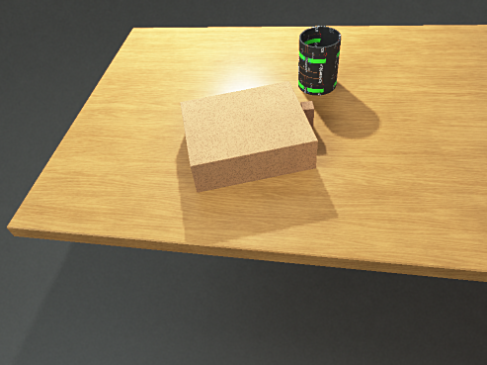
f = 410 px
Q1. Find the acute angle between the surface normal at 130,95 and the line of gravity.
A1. 0 degrees

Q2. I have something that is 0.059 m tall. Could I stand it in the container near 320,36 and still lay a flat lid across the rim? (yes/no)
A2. yes

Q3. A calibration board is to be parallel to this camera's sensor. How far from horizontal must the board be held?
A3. 42 degrees

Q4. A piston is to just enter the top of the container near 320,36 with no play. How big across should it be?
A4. 0.075 m

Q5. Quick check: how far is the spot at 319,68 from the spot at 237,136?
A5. 0.244 m

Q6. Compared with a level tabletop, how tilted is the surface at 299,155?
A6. 90 degrees

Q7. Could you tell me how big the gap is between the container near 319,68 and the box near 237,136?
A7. 0.060 m

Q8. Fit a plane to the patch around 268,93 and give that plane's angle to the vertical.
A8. 90 degrees

